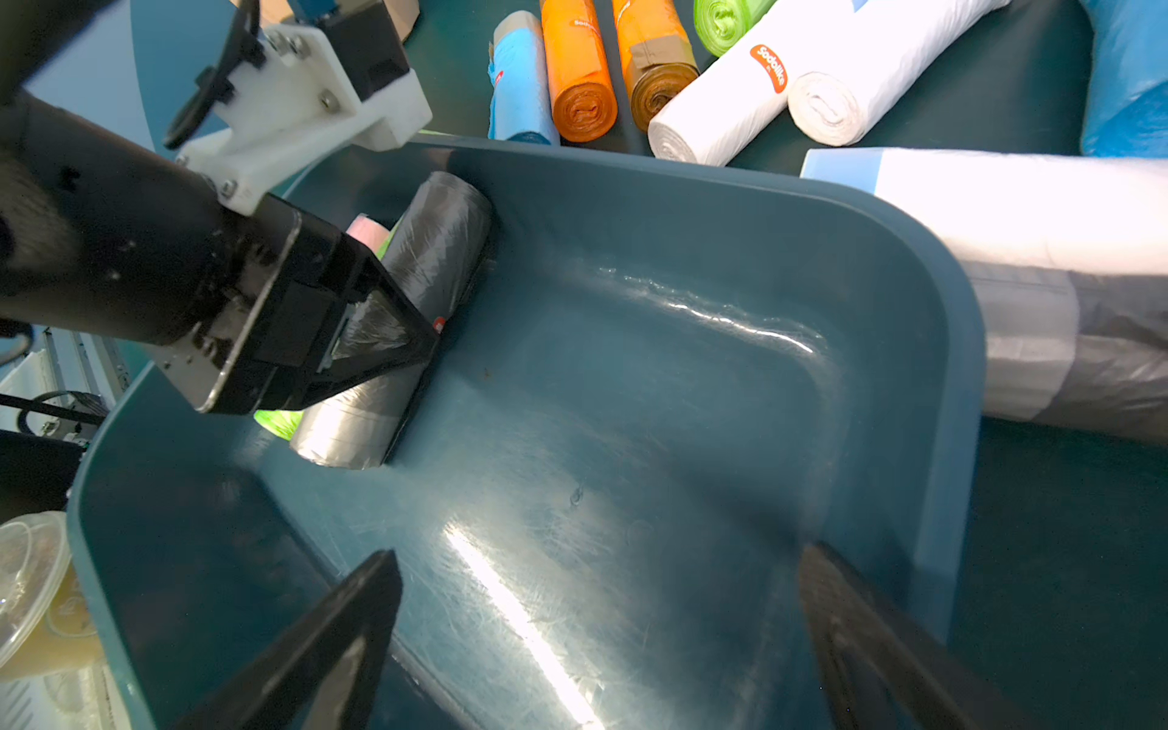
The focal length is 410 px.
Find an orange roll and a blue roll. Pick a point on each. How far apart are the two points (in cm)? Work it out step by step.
Orange roll: at (578, 62), depth ~ 28.0 cm
Blue roll: at (521, 102), depth ~ 28.9 cm
Gap across the image ~ 4.5 cm
Depth gap = 28.9 - 28.0 = 0.9 cm
Total distance = sqrt(gap across the image**2 + depth gap**2) = sqrt(4.5**2 + 0.9**2) = 4.6 cm
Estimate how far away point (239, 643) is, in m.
0.176
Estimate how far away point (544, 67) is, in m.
0.320
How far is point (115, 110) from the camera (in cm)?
46.5
